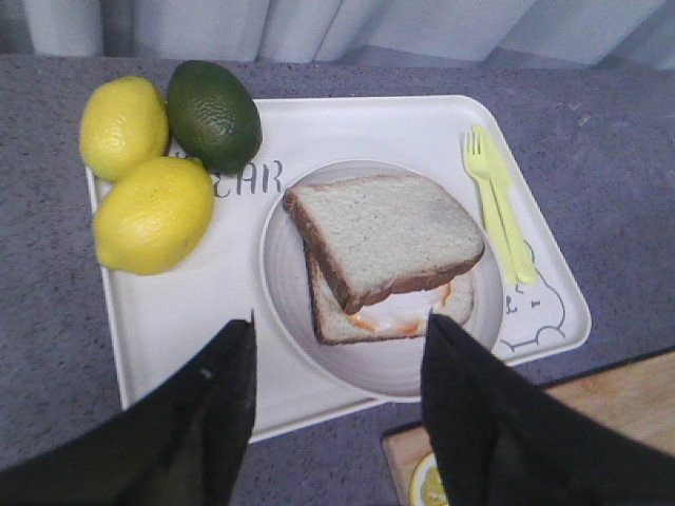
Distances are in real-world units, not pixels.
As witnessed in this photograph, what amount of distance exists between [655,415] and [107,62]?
0.525 metres

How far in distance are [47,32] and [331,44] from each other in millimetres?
237

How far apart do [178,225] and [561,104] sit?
1.540 ft

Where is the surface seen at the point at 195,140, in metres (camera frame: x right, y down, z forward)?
(-0.097, -0.061, 0.354)

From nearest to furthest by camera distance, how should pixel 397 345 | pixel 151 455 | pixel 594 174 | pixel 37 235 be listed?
1. pixel 151 455
2. pixel 37 235
3. pixel 397 345
4. pixel 594 174

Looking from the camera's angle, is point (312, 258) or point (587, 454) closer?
point (587, 454)

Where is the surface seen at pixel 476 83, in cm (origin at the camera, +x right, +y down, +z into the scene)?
(14.9, -15.7, 56.1)

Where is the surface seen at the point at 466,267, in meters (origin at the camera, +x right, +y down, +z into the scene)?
(0.096, 0.028, 0.386)

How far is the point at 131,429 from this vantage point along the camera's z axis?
0.237 feet

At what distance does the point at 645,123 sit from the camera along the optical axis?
0.631 m

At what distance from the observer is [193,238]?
0.337 meters

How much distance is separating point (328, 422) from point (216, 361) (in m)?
0.280

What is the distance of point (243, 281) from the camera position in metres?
0.375

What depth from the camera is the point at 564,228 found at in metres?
0.509

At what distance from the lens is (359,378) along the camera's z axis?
14.23 inches

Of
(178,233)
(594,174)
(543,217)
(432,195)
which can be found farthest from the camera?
(594,174)

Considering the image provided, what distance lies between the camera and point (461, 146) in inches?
19.92

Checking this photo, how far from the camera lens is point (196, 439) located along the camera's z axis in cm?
7.7

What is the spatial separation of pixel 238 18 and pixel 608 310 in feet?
1.351

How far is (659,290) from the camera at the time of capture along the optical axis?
0.511m

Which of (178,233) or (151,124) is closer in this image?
(178,233)

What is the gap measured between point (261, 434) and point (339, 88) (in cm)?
31.5

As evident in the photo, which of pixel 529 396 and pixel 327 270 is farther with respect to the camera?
pixel 327 270
